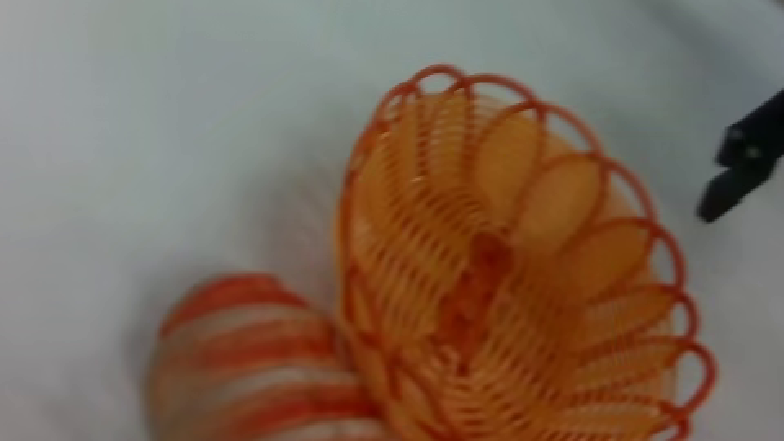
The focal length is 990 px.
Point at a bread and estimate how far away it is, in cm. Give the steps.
Pixel: (265, 423)
Opposite edges: (146, 398), (369, 398)
Span in the image = 369 − 146 = 223 px
True span ≈ 6.1 cm
Distance = focal length × true span / span in the image = 990 × 6.1 / 223 = 27.1 cm
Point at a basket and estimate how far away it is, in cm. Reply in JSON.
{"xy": [428, 231], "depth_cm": 35.7}
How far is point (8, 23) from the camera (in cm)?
35.3
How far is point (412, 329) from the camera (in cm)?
31.8
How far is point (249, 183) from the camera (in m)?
0.355
